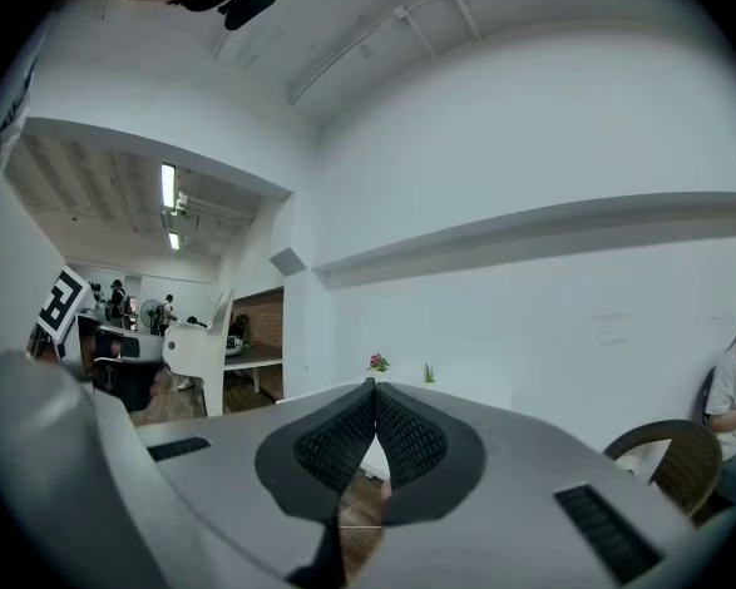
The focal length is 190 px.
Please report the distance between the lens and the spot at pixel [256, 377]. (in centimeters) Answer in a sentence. The camera is separated from the spot at pixel [256, 377] by 260.3 centimeters.
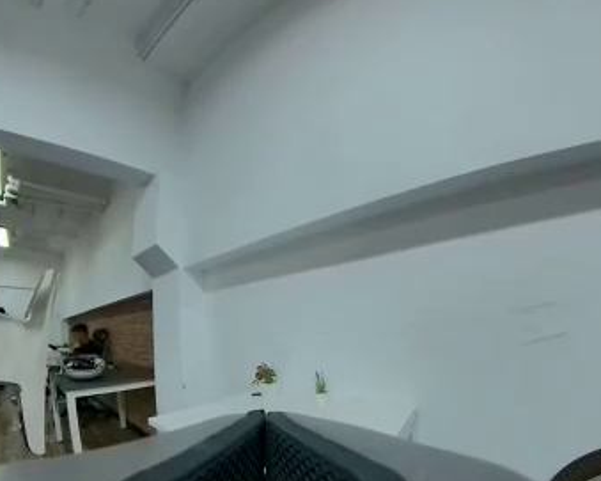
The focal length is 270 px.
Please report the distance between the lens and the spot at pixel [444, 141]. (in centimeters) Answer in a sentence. The camera is separated from the spot at pixel [444, 141] by 88.4 centimeters.
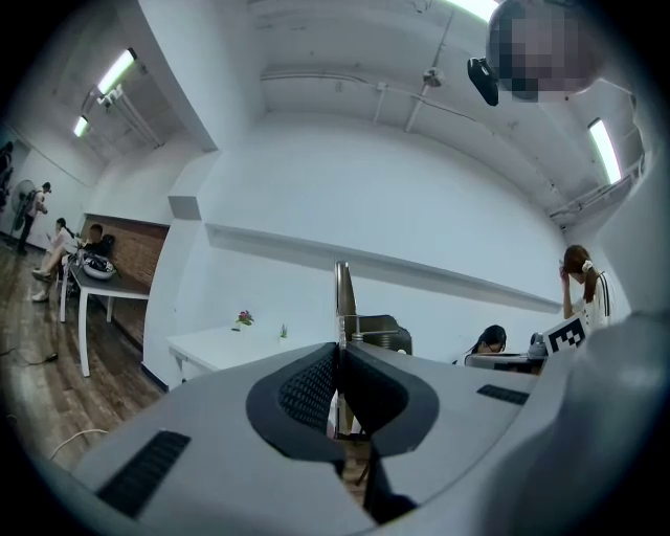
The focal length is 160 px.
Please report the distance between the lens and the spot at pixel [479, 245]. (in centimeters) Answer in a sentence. The camera is separated from the spot at pixel [479, 245] by 119.1 centimeters.
